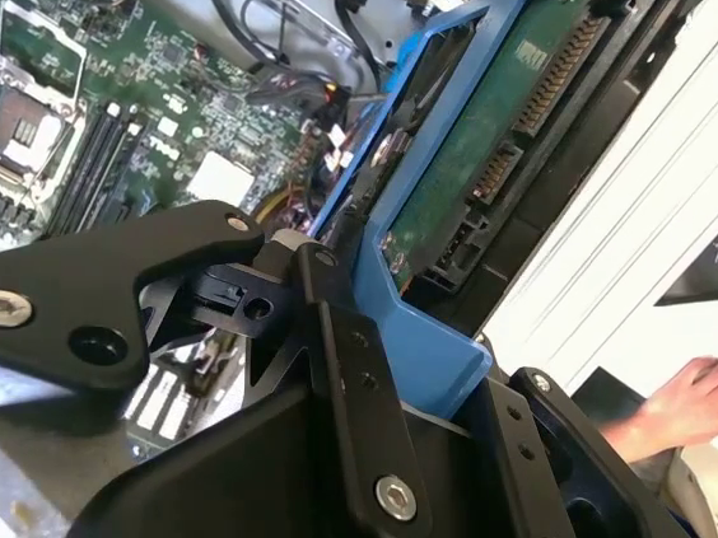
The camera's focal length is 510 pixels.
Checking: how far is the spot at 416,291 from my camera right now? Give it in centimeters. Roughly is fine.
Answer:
12 centimeters
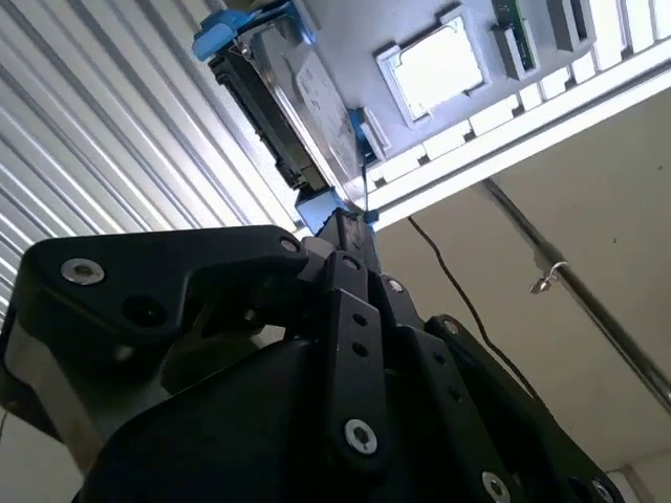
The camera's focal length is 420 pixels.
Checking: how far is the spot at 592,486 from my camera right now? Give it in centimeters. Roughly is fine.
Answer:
8 centimeters
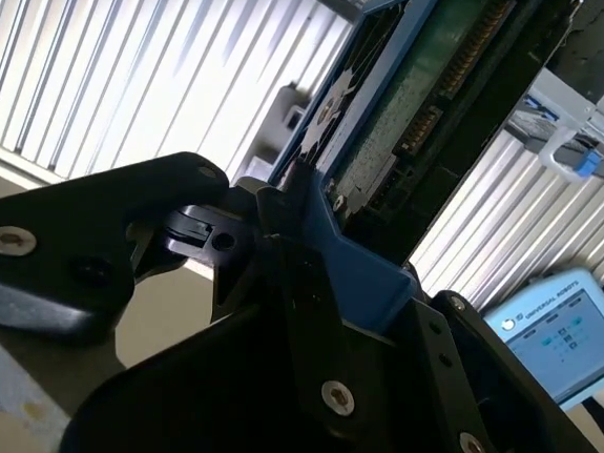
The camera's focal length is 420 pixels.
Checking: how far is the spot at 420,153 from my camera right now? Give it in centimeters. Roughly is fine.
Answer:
12 centimeters
